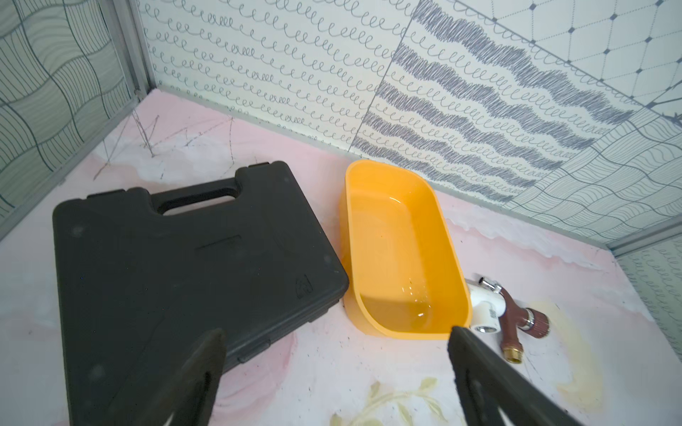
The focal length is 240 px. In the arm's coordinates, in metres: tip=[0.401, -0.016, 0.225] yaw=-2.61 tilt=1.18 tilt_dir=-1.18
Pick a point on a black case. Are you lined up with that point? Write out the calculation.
Black case: at (192, 265)
Where the gripper would land if it went straight down: (274, 388)
Offset right in the image ≈ -0.096 m
Offset up in the image ≈ 0.080 m
Image right, in the arm's axes = (cos(yaw), sin(yaw)) = (cos(-2.61), sin(-2.61)) = (-0.862, -0.507)
Image up, in the arm's axes = (-sin(yaw), cos(yaw)) = (0.507, -0.862)
Move = offset right × image right + offset up × image up = -0.096 × (-0.862, -0.507) + 0.080 × (0.507, -0.862) = (0.123, -0.020) m
Goal = tip + move = (0.401, -0.016) + (0.123, -0.020) = (0.524, -0.036) m
Length of the move = √(0.123² + (-0.020)²) = 0.125 m
Lined up (within 0.02 m)? 0.125 ≥ 0.02, so no
